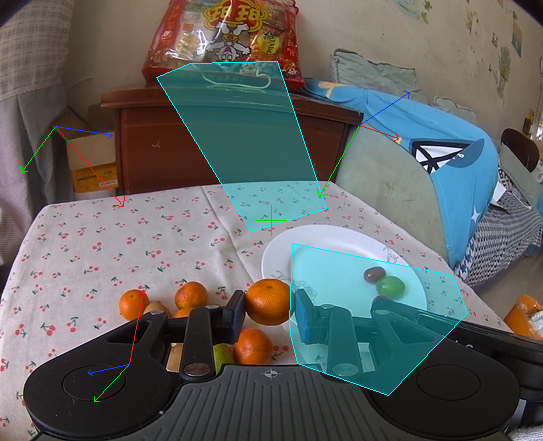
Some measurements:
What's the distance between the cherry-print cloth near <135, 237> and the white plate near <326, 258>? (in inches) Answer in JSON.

{"answer_in": 9.5}

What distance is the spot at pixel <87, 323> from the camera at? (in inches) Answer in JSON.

{"answer_in": 6.9}

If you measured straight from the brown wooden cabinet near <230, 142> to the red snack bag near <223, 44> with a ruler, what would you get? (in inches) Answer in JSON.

{"answer_in": 10.8}

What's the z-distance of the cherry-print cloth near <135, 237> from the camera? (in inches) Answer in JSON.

{"answer_in": 11.2}

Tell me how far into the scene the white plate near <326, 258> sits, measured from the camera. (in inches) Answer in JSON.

{"answer_in": 12.3}

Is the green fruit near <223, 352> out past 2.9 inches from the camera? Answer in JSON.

{"answer": true}

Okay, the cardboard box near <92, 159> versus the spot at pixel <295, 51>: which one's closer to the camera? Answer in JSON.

{"answer": "cardboard box near <92, 159>"}

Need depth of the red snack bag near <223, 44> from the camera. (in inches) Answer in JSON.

{"answer_in": 17.5}

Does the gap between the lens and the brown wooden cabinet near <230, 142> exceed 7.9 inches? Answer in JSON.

{"answer": true}

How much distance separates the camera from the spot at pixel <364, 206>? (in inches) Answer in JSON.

{"answer_in": 18.2}

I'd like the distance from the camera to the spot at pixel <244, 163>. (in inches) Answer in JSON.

{"answer_in": 17.5}

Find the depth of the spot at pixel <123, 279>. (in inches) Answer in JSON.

{"answer_in": 9.0}

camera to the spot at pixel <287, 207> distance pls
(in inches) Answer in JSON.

{"answer_in": 16.0}

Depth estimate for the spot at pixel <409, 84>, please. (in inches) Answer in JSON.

{"answer_in": 30.7}

